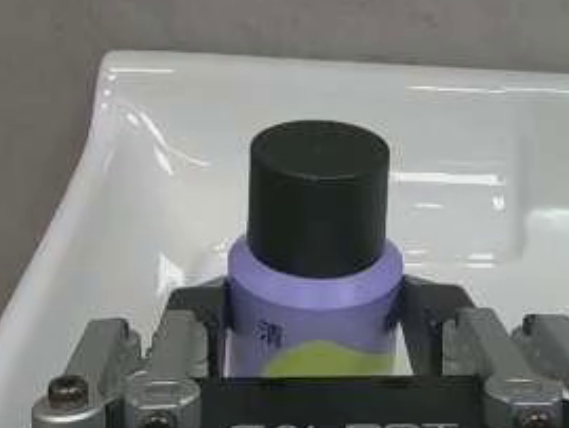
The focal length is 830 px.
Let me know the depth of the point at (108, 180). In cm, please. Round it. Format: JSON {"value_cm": 36}
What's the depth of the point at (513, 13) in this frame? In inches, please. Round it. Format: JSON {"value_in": 16}
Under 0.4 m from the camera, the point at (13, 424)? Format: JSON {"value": true}
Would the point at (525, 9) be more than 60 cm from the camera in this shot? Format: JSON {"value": false}
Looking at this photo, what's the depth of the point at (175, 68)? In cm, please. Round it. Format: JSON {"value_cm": 41}
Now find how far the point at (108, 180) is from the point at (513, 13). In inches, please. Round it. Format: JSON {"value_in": 9}
